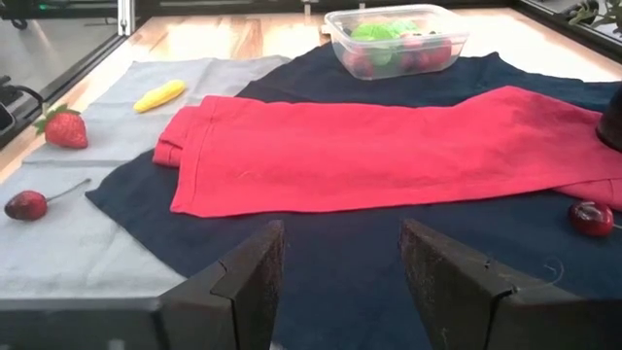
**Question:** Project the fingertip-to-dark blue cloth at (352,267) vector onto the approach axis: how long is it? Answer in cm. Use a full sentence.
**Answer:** Projected onto the approach axis, the distance from the fingertips to the dark blue cloth at (352,267) comes to 6.4 centimetres.

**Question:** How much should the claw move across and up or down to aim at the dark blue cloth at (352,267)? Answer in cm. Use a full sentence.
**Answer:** Aligning the claw with the dark blue cloth at (352,267) in the end effector's frame takes 1.3 centimetres to the right and 6.2 centimetres down.

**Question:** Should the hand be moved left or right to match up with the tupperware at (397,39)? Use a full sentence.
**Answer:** Aligning the TCP with the tupperware at (397,39) requires a shift to the right.

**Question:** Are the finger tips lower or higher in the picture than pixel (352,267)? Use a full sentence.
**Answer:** The finger tips are higher in the picture.

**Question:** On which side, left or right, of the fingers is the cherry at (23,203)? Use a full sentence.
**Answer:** From the hand's current position, the cherry at (23,203) is to the left.

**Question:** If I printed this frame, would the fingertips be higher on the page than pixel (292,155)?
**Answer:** No.

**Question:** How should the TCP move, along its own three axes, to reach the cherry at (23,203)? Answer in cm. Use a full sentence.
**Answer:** Measured from the fingertips in the tool frame, the cherry at (23,203) lies 21.5 centimetres to the left, 3.9 centimetres down and 10.5 centimetres forward.

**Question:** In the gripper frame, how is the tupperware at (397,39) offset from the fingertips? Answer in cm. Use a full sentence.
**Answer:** In the end effector's own frame, reaching the tupperware at (397,39) takes a move of 8.5 centimetres to the right, 7.7 centimetres up and 29.2 centimetres forward.

